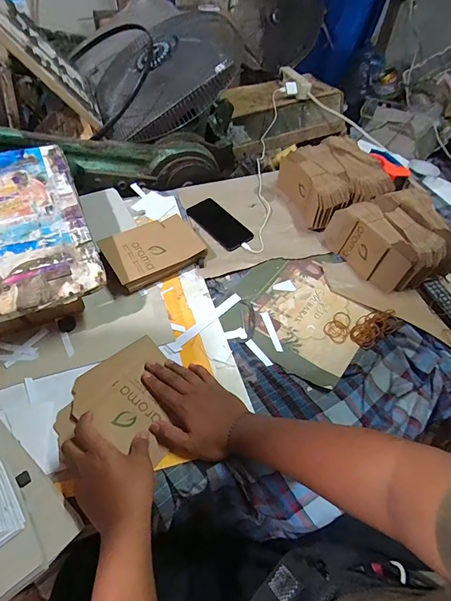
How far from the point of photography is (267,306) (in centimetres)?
75.0

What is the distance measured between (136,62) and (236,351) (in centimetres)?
80.3

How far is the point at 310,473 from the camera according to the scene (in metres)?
0.43

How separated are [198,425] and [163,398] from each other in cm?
7.3

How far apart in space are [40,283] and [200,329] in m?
0.28

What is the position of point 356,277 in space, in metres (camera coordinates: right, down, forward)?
(0.277, -0.048, 0.791)

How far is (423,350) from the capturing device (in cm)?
68.0

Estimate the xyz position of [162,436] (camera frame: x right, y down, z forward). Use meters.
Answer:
(-0.092, 0.200, 0.552)

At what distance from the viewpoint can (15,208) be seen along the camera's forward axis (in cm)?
69.3

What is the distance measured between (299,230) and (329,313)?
0.807 feet

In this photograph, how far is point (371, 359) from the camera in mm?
670

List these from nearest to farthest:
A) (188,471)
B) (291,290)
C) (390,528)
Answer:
(390,528)
(188,471)
(291,290)

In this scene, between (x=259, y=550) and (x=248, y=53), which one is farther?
(x=248, y=53)

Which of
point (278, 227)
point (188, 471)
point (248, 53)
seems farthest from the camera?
point (248, 53)

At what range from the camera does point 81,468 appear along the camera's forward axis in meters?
0.47

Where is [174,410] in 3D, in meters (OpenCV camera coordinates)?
(-0.076, 0.164, 0.560)

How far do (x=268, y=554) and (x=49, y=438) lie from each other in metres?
0.39

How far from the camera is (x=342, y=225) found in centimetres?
81.6

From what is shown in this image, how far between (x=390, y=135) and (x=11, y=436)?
2484mm

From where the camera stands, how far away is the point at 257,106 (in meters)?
1.36

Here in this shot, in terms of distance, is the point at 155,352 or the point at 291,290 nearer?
the point at 155,352

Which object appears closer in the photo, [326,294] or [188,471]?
[188,471]

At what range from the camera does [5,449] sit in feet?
1.75
